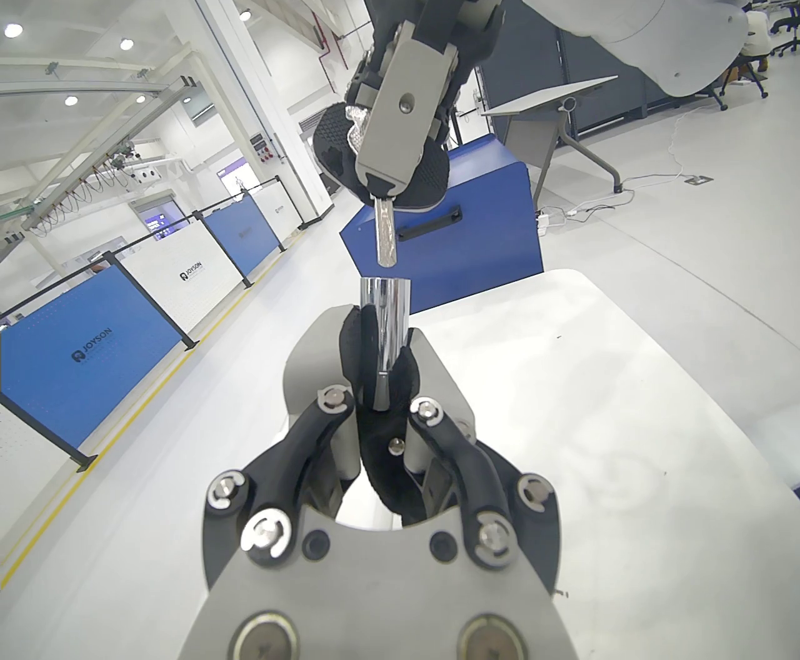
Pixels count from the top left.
Grasp planning: width of the silver cylinder at (384, 296)? Answer: About 1.6 cm.
How long would the silver cylinder at (384, 296) be if I held it up to a ruler? Answer: About 5.0 cm.
